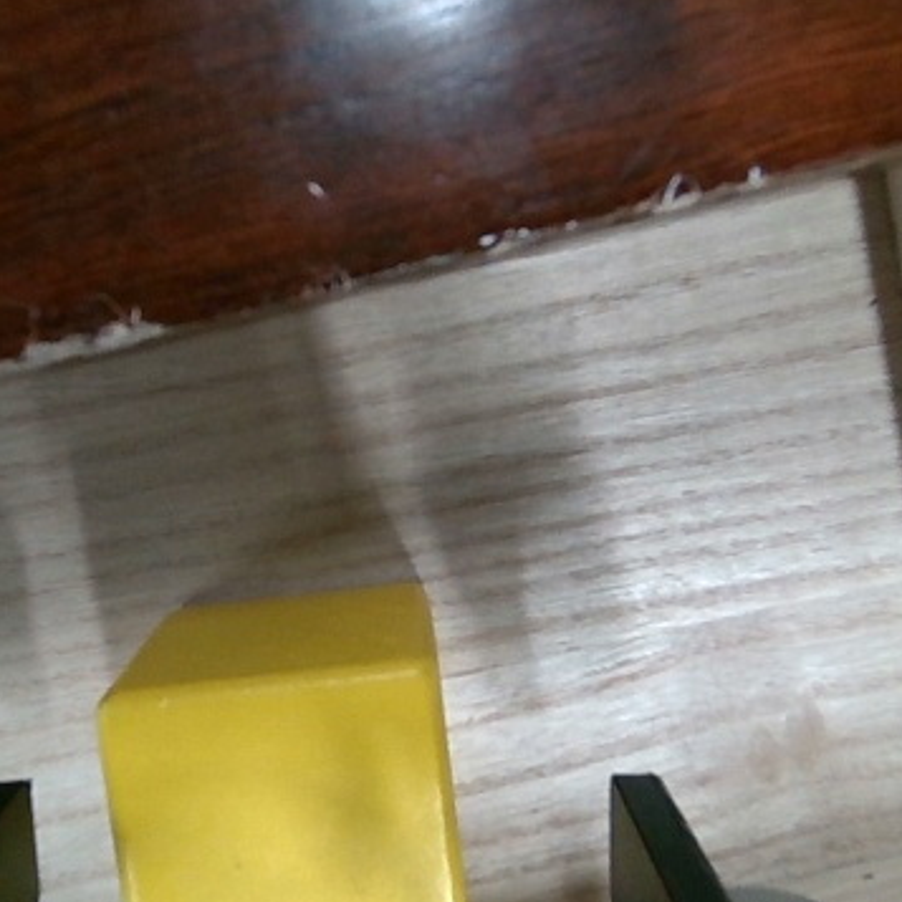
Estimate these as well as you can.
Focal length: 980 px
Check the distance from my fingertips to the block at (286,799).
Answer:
Around 1.1 inches
